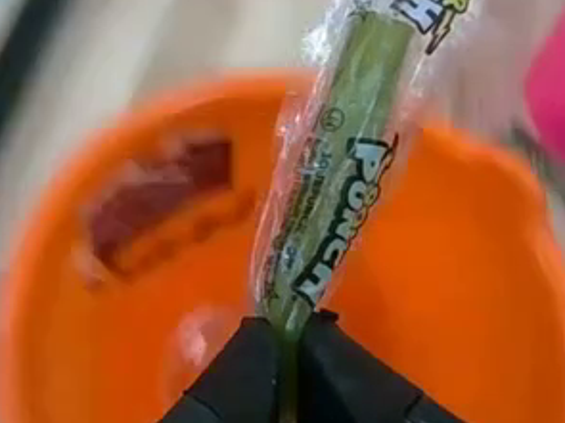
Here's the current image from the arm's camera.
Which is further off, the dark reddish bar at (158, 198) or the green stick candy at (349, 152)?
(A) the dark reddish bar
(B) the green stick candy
A
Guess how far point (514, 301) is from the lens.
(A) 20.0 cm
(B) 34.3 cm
A
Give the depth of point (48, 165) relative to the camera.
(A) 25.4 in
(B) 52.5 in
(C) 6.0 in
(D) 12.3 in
D
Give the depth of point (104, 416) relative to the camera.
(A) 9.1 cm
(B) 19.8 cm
B
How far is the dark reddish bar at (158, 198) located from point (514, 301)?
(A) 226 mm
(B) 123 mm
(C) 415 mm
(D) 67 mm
B
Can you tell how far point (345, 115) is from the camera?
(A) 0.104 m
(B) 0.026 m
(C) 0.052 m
A
